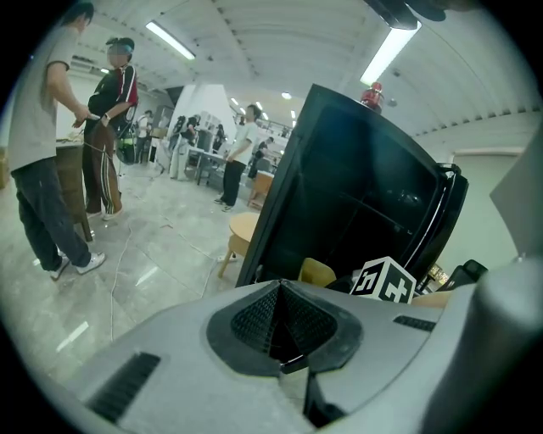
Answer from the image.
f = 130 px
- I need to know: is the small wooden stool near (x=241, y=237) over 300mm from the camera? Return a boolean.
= True
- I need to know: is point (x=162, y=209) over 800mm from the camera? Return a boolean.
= True
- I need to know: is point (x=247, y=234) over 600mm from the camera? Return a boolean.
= True
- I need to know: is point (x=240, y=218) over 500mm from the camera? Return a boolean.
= True
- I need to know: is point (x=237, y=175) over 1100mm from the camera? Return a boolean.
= True
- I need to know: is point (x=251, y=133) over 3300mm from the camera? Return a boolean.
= False
